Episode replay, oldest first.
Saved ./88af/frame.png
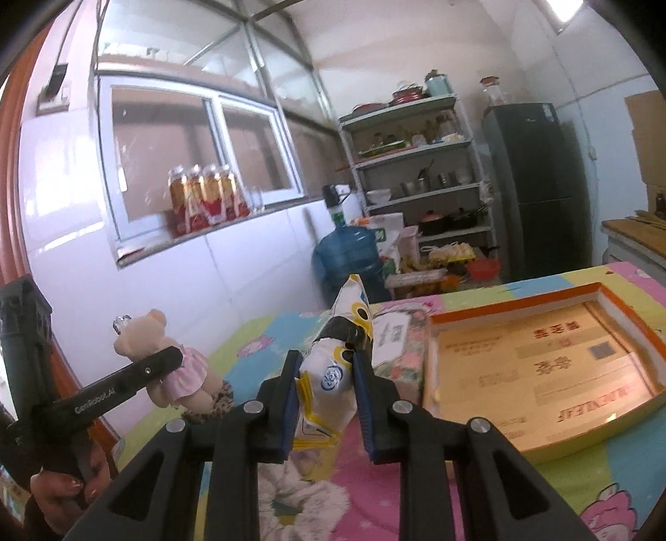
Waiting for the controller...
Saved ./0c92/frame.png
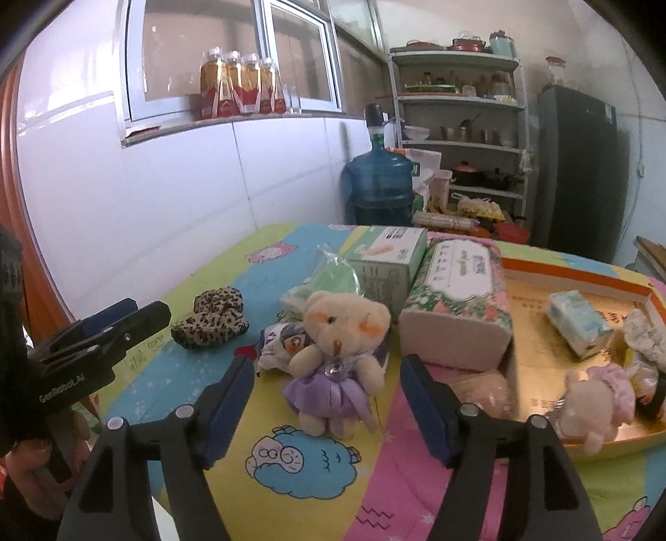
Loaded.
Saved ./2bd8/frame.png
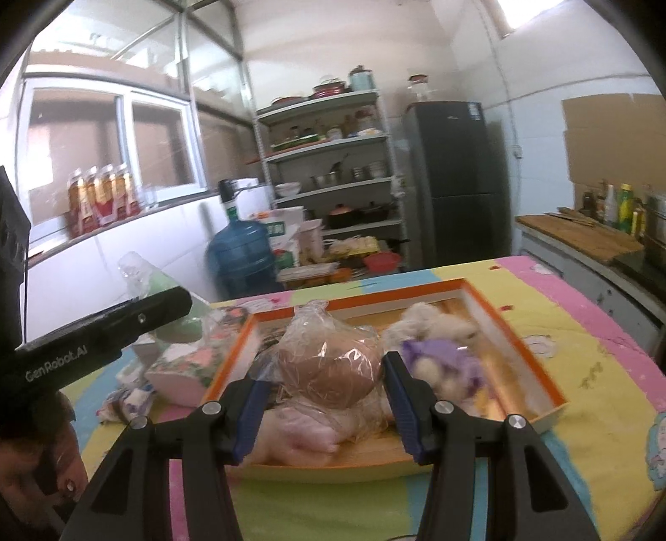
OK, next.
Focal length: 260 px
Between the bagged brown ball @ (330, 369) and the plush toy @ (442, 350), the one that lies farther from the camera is the plush toy.
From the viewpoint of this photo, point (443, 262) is 1867 mm away.
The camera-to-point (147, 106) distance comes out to 770 mm.
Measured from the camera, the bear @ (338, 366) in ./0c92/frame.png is 161 mm away.
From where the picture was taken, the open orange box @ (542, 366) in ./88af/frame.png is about 196 mm away.
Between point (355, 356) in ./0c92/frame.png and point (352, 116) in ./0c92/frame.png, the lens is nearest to point (355, 356) in ./0c92/frame.png.
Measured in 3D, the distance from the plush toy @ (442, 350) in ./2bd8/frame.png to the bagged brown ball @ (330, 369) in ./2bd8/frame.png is 106 mm.
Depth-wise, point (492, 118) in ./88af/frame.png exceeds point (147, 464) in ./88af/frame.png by 1314 mm.
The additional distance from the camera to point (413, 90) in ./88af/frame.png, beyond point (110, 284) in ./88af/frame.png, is 1273 mm.
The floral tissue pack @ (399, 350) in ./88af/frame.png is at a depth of 248 mm.
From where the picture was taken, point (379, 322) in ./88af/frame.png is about 318 mm away.
